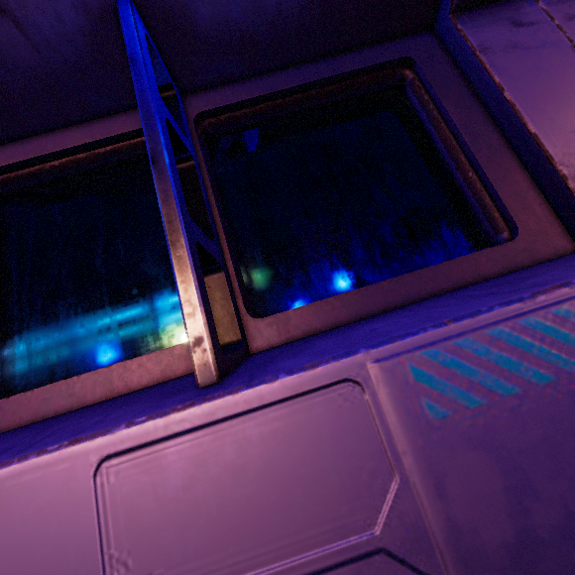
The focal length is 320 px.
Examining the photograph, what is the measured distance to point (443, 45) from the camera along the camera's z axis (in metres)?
1.71

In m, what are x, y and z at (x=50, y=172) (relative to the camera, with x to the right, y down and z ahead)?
(-1.24, -0.60, 1.67)

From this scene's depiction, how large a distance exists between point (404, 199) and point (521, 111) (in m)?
0.57

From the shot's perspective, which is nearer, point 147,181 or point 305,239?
point 305,239

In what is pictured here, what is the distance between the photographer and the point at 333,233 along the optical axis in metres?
1.57

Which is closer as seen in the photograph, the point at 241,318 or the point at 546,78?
the point at 241,318

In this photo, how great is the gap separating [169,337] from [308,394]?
970mm

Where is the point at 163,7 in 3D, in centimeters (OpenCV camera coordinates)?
(-53, -120, 138)

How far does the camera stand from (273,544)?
0.58 metres

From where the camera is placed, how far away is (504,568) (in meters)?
0.55

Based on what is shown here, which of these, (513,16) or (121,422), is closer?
(121,422)

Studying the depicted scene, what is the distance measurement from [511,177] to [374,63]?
91 cm

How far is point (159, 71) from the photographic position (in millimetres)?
1503

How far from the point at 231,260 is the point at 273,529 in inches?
38.9

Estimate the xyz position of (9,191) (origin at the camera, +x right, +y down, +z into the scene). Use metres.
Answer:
(-1.48, -0.51, 1.69)

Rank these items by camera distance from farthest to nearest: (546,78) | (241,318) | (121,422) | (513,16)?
(513,16) > (546,78) > (241,318) > (121,422)

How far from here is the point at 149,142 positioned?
107 centimetres

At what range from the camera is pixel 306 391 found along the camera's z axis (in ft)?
2.18

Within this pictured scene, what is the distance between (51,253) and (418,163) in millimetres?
1948

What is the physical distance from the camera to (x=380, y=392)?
2.16 feet

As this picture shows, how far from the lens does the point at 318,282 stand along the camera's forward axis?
1495 millimetres

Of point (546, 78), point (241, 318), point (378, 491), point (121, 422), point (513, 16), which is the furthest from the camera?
point (513, 16)

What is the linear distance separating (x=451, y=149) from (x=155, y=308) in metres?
1.65
